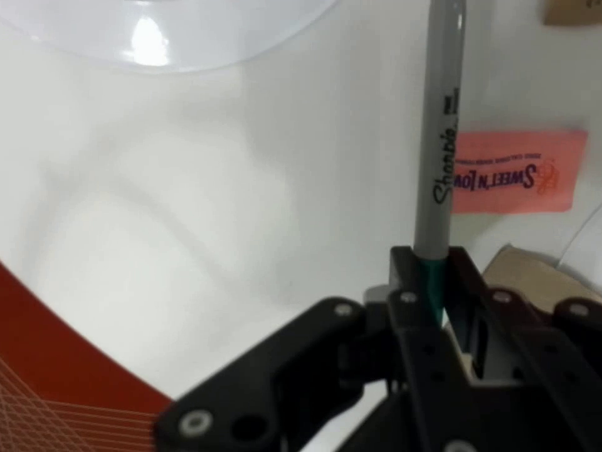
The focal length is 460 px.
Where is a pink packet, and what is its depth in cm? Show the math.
Position in the image: (515, 172)
Opposite edges: (519, 131), (520, 213)
Size in the image = √((520 − 519)² + (213 − 131)²) = 82 px
Real size ≈ 3.5 cm
Depth = focal length × real size / size in the image = 460 × 3.5 / 82 = 19.6 cm
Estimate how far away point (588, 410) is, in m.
0.077
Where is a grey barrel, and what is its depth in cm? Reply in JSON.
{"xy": [440, 144], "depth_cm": 14.8}
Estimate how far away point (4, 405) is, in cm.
54.9
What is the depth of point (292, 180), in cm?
18.5
